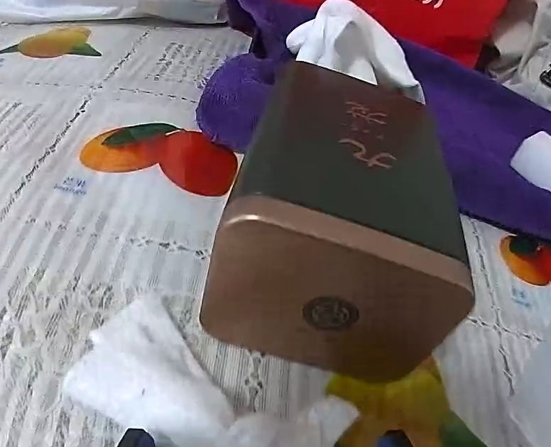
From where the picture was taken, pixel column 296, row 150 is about 6 in away.
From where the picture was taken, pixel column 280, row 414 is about 5 in away.
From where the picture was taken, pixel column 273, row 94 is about 7 in away.
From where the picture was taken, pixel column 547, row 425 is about 6 in away.
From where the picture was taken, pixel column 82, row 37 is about 12 in away.
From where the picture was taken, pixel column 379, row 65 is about 10 in away.
